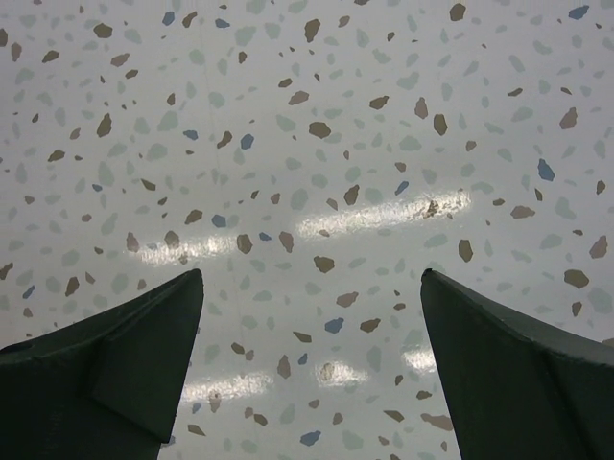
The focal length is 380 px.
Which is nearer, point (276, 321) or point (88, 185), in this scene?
point (276, 321)

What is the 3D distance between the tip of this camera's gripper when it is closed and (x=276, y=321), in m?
0.21

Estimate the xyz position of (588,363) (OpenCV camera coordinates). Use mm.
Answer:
(45, 21, 61)

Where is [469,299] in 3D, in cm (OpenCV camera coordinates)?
(4.5, 1.9, 11.0)

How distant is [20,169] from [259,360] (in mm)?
313

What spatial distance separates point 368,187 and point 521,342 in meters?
0.28

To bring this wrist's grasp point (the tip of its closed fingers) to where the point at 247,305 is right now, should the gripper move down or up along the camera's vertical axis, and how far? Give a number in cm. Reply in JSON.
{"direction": "down", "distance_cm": 4.7}

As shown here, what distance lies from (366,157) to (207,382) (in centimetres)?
25.7

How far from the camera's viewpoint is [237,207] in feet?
1.18

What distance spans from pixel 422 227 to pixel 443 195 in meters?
0.04

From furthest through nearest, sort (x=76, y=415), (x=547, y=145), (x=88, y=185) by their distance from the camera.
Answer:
(x=88, y=185) > (x=547, y=145) > (x=76, y=415)

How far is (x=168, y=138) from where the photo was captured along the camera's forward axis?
37.3cm

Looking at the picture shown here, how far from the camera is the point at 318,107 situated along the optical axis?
363mm

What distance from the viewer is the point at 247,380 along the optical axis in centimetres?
34.6

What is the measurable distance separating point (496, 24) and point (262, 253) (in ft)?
1.02

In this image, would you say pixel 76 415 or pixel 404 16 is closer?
pixel 76 415

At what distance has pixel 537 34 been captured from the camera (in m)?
0.35

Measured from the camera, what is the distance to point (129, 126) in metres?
0.38

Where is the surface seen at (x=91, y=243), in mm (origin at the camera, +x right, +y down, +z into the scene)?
(-220, 8, 370)

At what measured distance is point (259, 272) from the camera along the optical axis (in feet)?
1.16

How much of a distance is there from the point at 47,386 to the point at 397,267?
0.30 m

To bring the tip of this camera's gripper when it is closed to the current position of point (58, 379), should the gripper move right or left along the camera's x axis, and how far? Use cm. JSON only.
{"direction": "left", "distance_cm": 4.4}

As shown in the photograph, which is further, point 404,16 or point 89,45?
point 89,45

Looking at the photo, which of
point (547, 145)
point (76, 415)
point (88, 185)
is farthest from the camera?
point (88, 185)

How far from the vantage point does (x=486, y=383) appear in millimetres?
95

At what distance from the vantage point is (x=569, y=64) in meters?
0.35

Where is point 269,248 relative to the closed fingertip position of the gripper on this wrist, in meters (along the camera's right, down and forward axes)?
(-0.041, -0.006, 0.205)
